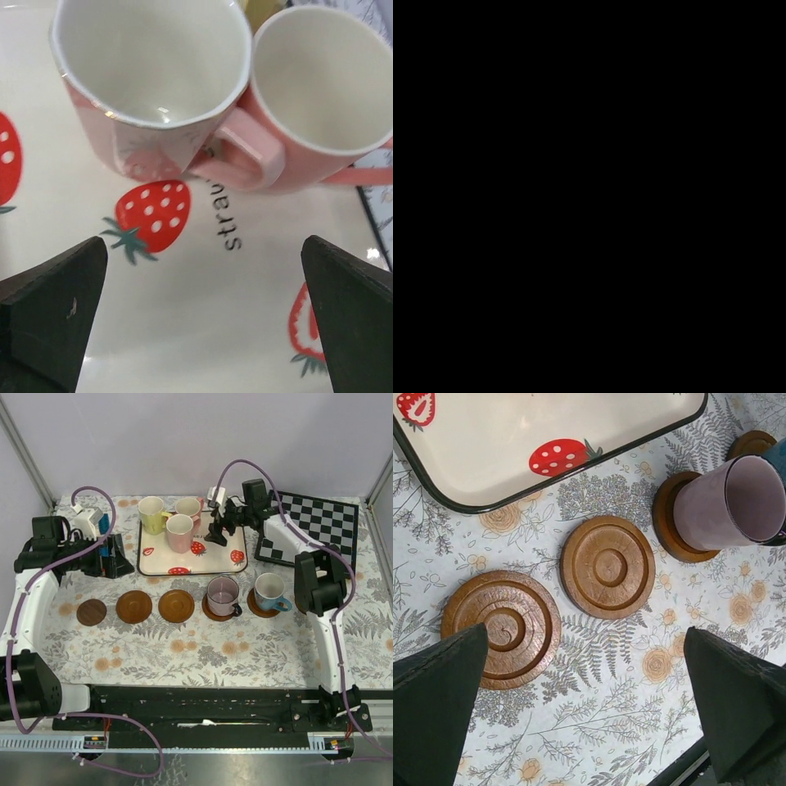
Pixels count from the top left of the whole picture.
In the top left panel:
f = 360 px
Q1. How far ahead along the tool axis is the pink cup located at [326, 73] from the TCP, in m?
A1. About 0.106 m.

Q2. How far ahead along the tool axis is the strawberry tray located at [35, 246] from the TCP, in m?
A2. About 0.038 m.

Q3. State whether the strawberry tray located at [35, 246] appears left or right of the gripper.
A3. Left.

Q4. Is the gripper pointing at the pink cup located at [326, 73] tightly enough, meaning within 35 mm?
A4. Nope.

